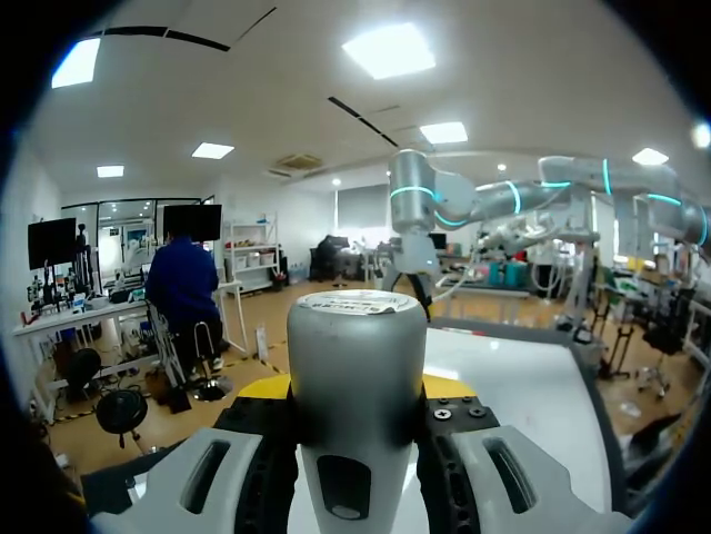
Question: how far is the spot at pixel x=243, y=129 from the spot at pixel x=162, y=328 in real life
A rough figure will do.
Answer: 263cm

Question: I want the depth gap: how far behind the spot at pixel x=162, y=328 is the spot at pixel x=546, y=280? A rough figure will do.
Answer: 213cm

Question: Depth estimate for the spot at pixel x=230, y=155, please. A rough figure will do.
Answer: 314cm

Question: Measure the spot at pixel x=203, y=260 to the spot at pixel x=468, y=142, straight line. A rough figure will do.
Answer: 377cm

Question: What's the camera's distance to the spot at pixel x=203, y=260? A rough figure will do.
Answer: 130cm

